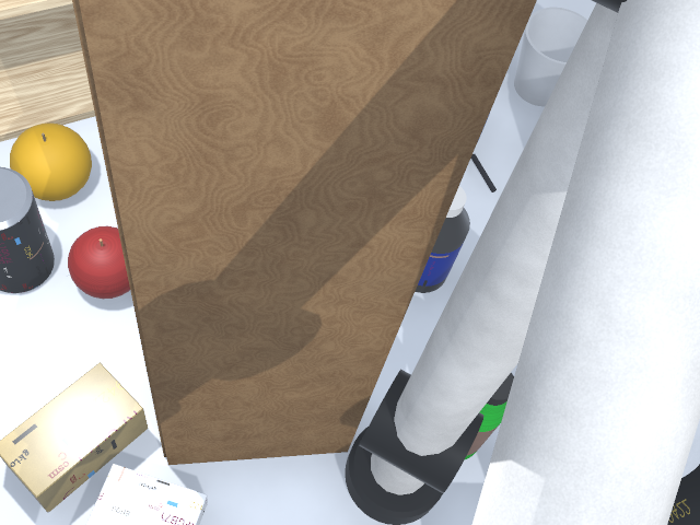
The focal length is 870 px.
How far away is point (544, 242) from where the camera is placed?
1.172 ft

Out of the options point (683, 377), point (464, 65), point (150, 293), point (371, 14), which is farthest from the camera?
point (150, 293)

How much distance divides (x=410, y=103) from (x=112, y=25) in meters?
0.12

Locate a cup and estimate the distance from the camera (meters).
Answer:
(551, 41), 1.023 meters

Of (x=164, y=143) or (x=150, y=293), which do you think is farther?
(x=150, y=293)

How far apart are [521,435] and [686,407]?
0.144 ft

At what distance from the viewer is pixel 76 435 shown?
2.363ft

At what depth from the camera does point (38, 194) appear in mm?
848

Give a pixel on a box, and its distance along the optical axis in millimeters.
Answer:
(72, 436), 719 millimeters

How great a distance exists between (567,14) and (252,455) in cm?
60.4

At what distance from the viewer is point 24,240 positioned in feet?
2.50

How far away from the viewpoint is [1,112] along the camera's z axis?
3.012 ft

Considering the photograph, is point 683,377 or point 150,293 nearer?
point 683,377

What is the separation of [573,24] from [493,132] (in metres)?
0.15

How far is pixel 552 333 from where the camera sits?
238 millimetres

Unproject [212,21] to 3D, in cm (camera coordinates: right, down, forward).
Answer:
(-4.8, -8.5, 30.8)

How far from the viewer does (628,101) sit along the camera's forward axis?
0.23m

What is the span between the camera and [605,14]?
268mm

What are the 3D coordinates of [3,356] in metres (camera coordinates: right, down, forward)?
(-0.318, 0.086, 0.801)
